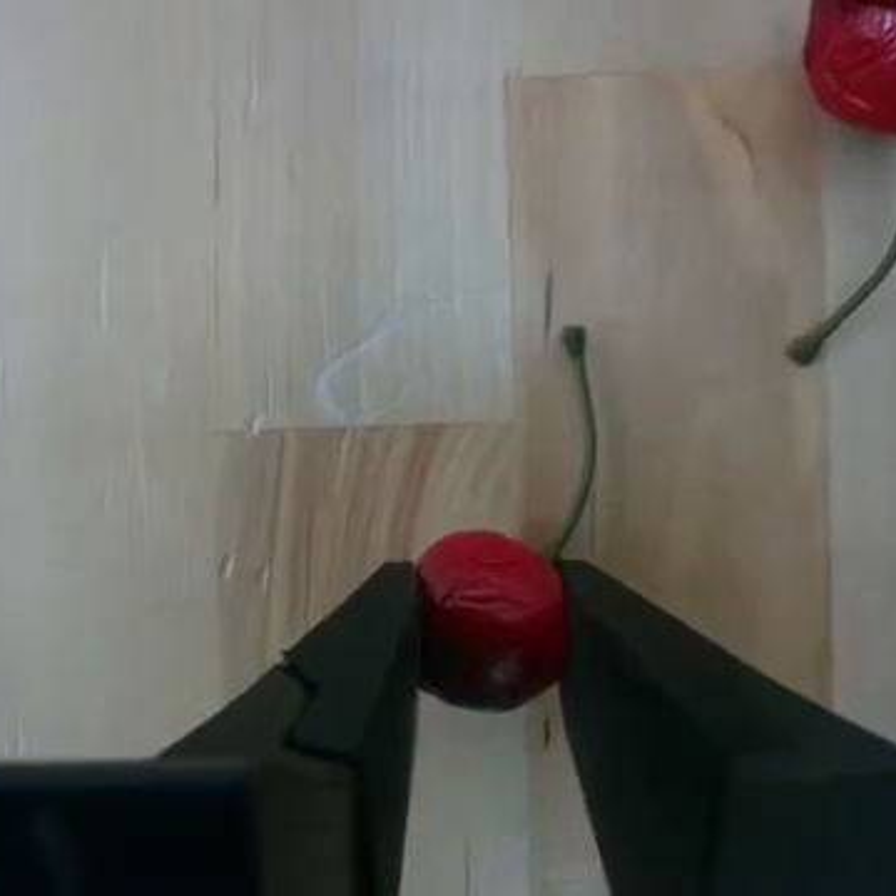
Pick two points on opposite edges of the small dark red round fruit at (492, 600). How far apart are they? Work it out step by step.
True size ≈ 2.2 cm
Opposite edges: (491, 530), (495, 707)
Size in pixels = √((495 − 491)² + (707 − 530)²) = 177 px
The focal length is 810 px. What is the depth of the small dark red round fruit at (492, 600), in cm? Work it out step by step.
Distance = focal length × true size / size in pixels = 810 × 2.2 / 177 = 10.1 cm
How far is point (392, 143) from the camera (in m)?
0.114
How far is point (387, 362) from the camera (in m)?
0.115
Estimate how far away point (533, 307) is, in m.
0.114
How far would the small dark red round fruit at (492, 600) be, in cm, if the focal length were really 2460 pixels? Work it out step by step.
Distance = focal length × true size / size in pixels = 2460 × 2.2 / 177 = 30.6 cm
